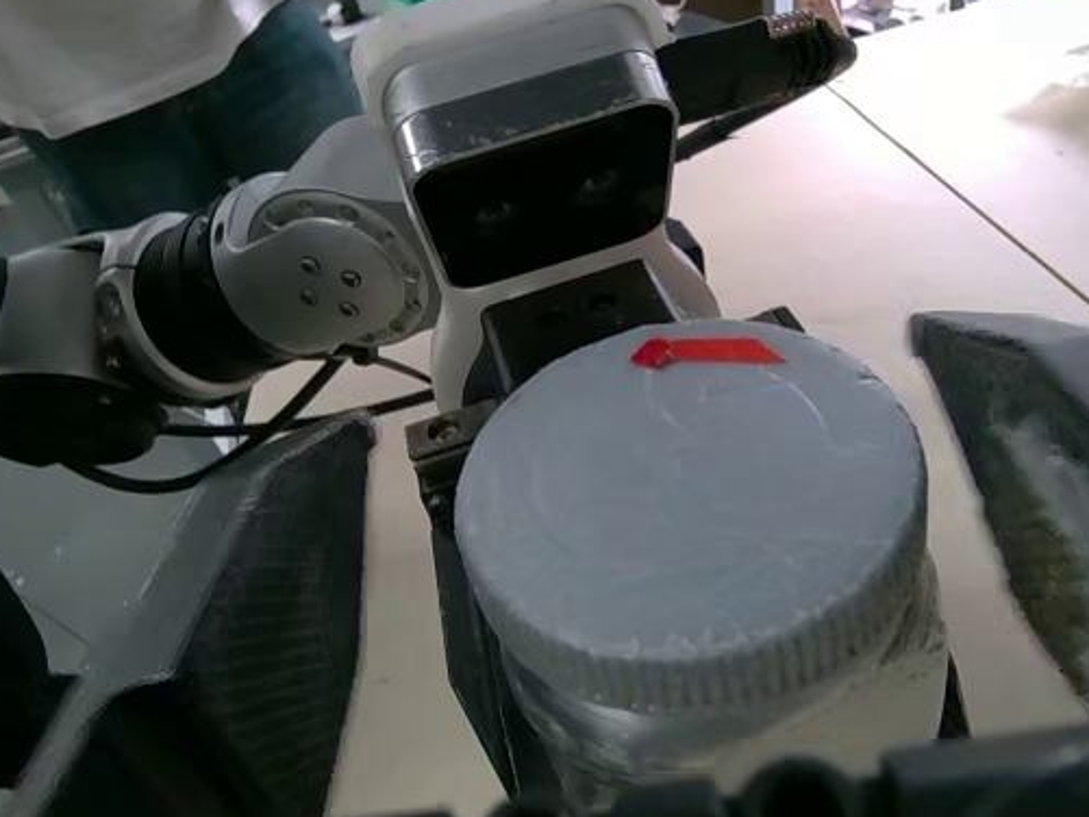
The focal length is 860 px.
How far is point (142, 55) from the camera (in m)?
0.91
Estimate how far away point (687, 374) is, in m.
0.10
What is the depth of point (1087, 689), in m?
0.07
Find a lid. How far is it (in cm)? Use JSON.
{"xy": [687, 509], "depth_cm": 8.2}
